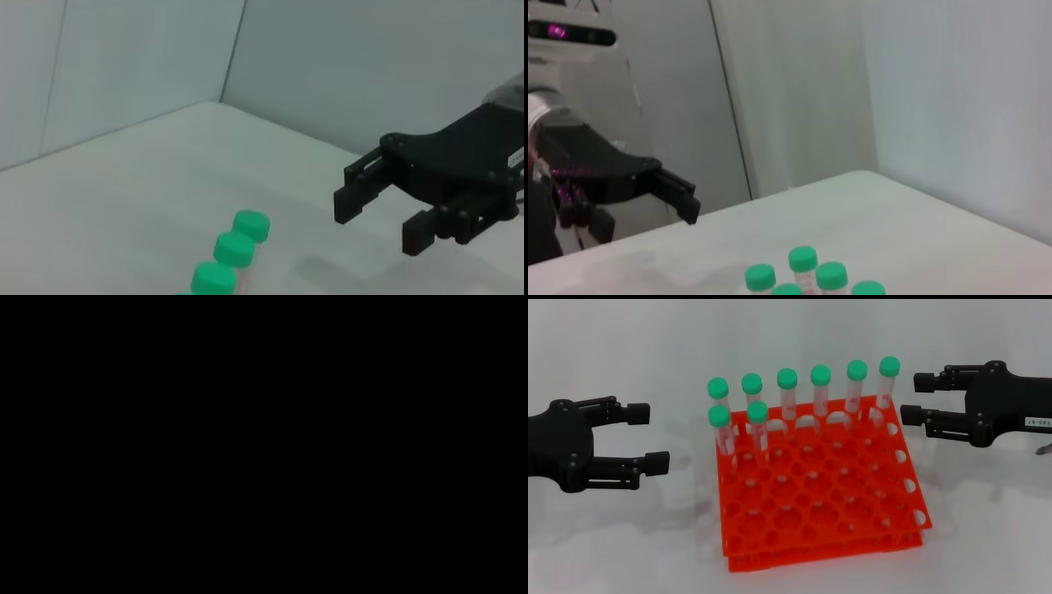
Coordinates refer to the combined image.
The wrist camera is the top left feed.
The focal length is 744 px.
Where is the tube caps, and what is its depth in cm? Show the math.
Location: (214, 281)
Edge pixels: (193, 275), (234, 289)
Size in pixels = sqrt((234 - 193)^2 + (289 - 275)^2) = 43 px
Actual size: about 2.1 cm
Distance from the camera = focal length * actual size / size in pixels = 744 * 2.1 / 43 = 36.3 cm
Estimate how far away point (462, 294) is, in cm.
66.8
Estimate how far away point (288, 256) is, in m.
0.649
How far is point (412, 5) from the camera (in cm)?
90.3
